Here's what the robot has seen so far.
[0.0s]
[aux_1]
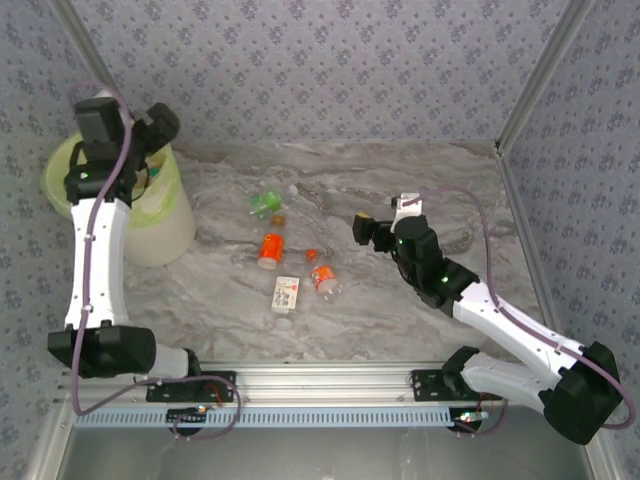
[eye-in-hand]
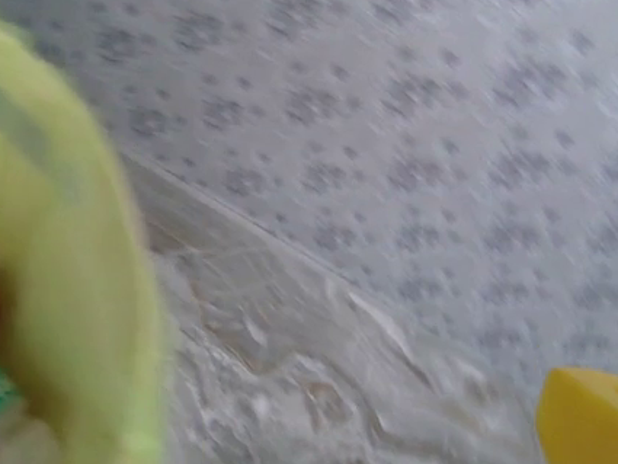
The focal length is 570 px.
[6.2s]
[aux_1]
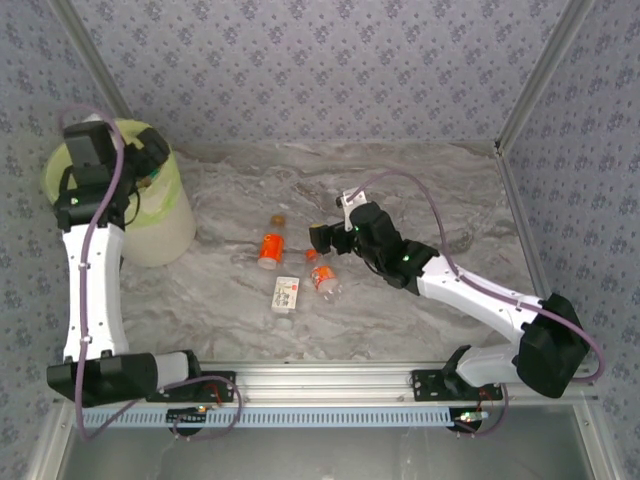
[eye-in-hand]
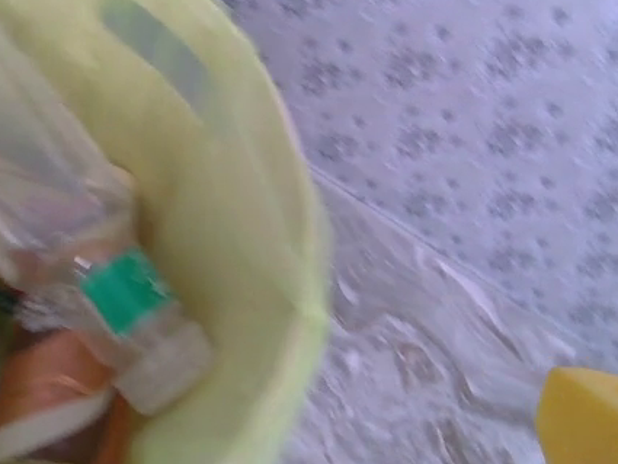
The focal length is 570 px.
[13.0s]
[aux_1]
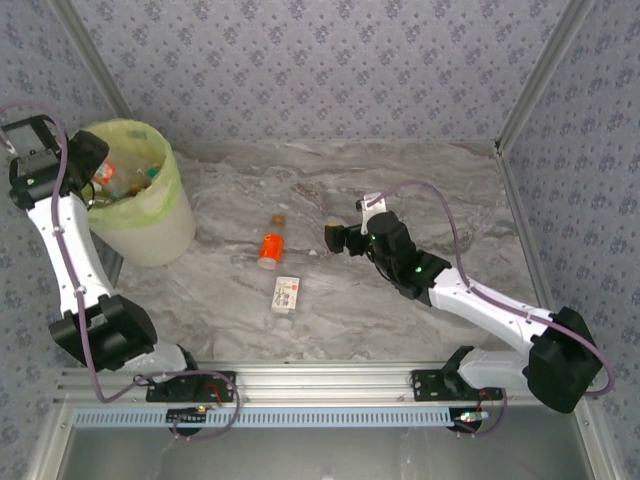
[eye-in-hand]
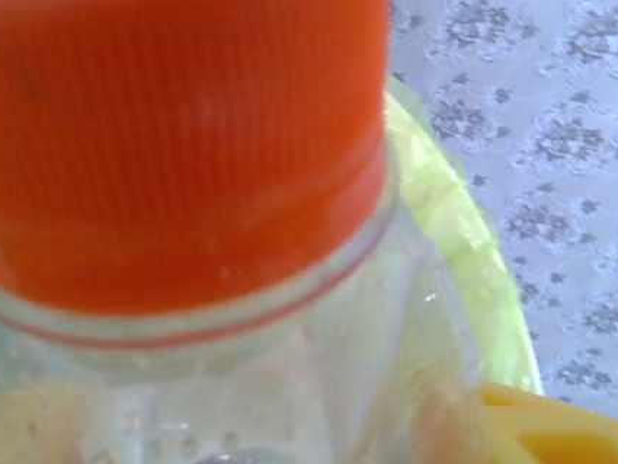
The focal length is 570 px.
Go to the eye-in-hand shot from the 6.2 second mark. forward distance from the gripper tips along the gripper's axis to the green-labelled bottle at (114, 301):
4.4 inches.
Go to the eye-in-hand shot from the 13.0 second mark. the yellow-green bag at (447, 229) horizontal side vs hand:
Right.
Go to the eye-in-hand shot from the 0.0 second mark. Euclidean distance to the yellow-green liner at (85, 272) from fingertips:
5.2 inches.
